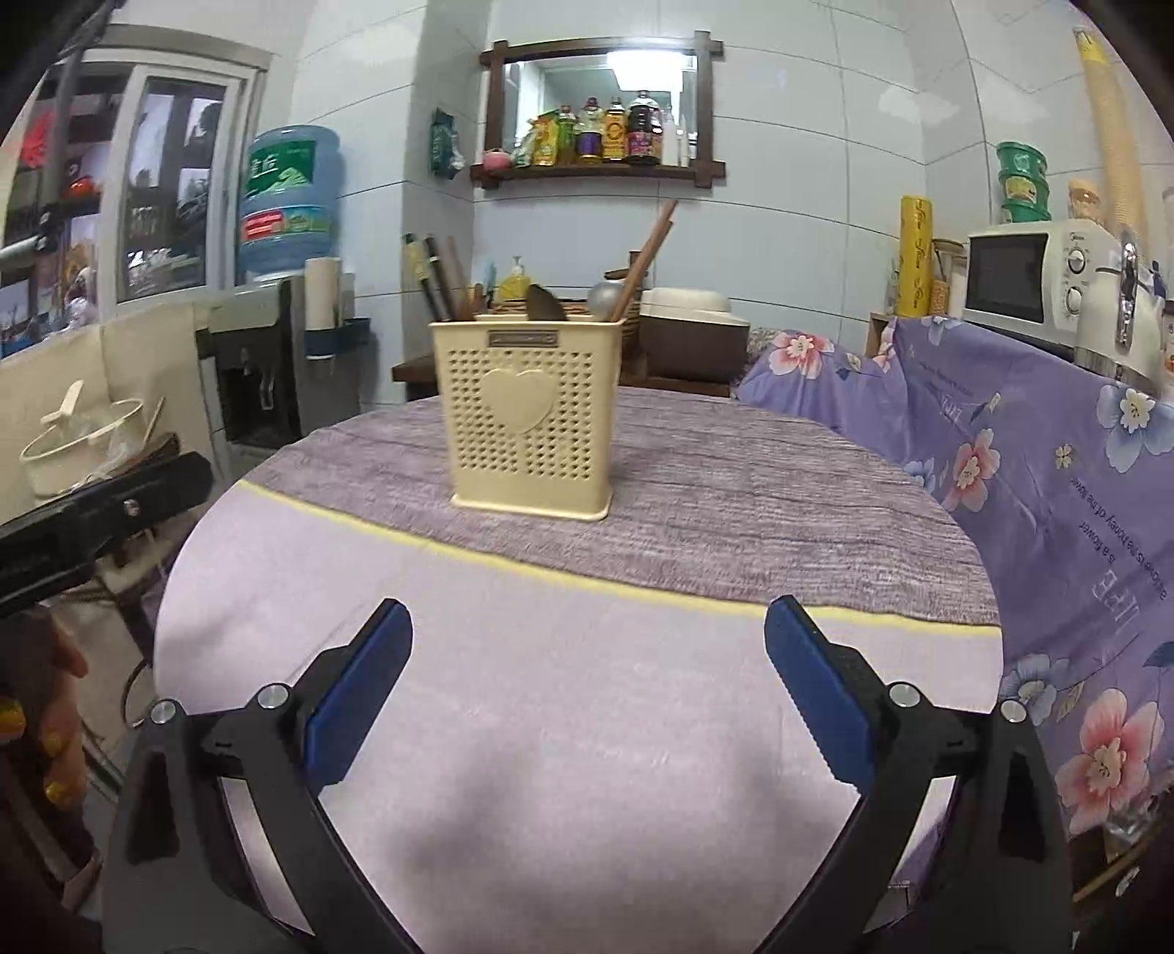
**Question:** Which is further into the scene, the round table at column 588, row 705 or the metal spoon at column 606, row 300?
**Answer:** The metal spoon.

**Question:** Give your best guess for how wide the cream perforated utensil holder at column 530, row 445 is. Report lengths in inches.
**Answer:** Maybe 5.3 inches.

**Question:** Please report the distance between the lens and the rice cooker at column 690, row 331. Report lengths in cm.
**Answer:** Roughly 83.3 centimetres.

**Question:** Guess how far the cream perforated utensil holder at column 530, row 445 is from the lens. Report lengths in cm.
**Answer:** I'd estimate 34.2 centimetres.

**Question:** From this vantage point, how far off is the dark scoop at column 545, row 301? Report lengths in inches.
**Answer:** Estimated at 13.3 inches.

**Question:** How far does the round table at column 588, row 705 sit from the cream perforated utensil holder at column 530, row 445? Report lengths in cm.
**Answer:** Looks like 20.2 centimetres.

